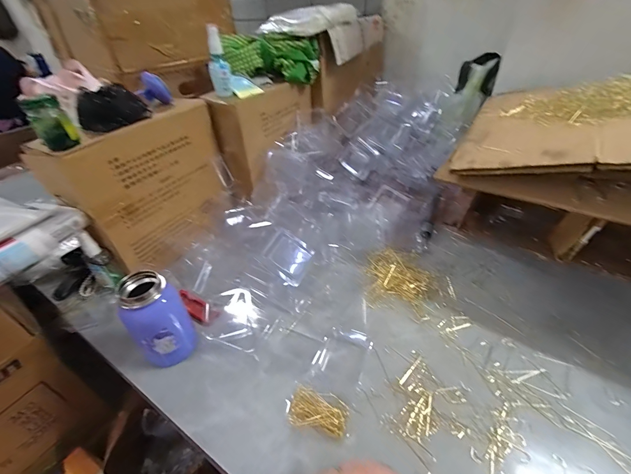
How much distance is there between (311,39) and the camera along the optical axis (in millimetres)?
684

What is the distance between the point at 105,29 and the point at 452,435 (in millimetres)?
967

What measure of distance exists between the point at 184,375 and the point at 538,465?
0.458 meters

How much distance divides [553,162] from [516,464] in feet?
1.230

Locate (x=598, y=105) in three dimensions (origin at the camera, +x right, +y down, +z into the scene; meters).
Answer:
(0.441, -0.206, 0.465)

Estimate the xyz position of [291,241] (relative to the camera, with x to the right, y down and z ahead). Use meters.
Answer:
(-0.046, 0.008, 0.557)

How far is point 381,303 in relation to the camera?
0.508 metres

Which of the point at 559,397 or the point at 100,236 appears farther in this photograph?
the point at 100,236

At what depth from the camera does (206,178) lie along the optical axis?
640 mm

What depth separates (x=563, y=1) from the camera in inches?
24.41

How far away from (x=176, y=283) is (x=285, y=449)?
1.192 feet

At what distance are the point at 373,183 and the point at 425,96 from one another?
32.0 centimetres

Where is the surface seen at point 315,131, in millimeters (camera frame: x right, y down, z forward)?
(0, -257, 726)

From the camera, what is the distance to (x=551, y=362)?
42.7cm

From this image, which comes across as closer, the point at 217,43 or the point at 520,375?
the point at 520,375

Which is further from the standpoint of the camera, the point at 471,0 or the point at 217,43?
the point at 471,0

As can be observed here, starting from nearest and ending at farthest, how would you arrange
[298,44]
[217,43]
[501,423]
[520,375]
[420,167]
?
[501,423] → [520,375] → [217,43] → [298,44] → [420,167]

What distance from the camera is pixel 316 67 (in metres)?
0.706

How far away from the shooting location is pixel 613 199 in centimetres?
40.4

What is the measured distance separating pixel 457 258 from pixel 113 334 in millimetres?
637

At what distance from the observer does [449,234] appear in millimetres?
658

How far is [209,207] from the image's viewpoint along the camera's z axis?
2.171 ft

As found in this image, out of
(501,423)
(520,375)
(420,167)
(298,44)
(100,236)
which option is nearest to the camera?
(501,423)
